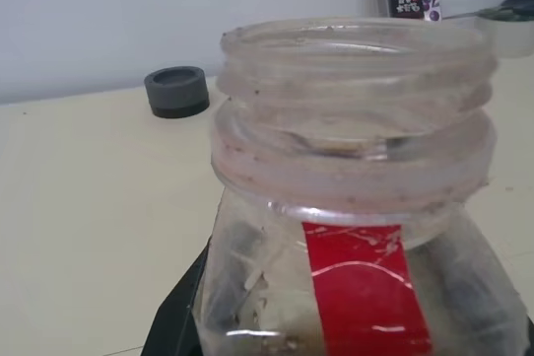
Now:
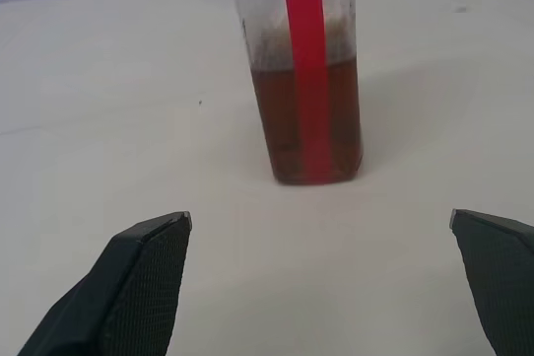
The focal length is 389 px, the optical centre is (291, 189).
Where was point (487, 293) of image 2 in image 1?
on the gripper
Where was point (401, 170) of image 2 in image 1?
out of view
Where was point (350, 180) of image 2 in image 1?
out of view
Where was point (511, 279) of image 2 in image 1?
on the gripper
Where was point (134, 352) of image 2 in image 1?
on the gripper
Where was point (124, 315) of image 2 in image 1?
on the gripper
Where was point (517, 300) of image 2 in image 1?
on the gripper
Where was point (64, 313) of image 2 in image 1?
on the gripper
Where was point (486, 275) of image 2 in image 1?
on the gripper
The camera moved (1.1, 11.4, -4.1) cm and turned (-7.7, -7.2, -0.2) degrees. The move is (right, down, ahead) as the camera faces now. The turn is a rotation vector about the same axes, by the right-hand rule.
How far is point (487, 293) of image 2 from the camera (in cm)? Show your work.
Same point in image 1: it moves with the camera, so can't triangulate
Depth ≈ 8.5 cm
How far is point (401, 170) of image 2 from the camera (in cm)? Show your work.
Same point in image 1: out of view, so can't triangulate
Depth ≈ 17.4 cm
